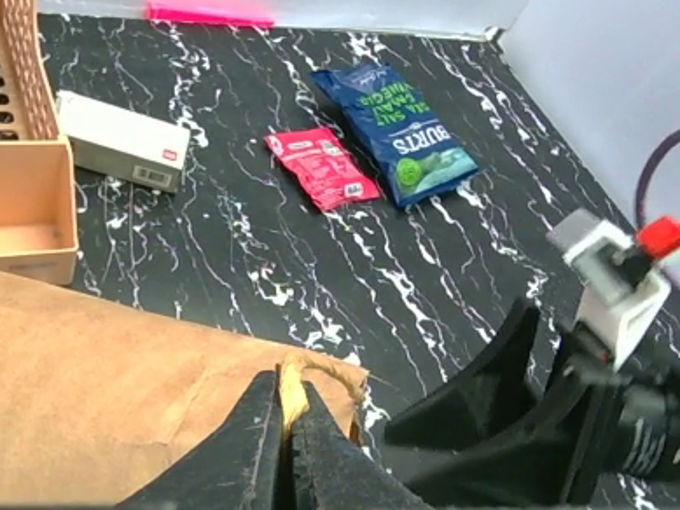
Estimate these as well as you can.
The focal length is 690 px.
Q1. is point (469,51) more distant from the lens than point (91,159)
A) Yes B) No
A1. A) Yes

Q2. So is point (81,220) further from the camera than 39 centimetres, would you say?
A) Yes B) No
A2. A) Yes

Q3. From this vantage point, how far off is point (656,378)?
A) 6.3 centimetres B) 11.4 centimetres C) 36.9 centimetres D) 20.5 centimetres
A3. C) 36.9 centimetres

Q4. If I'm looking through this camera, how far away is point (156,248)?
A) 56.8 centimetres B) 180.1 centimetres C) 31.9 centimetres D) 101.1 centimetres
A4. A) 56.8 centimetres

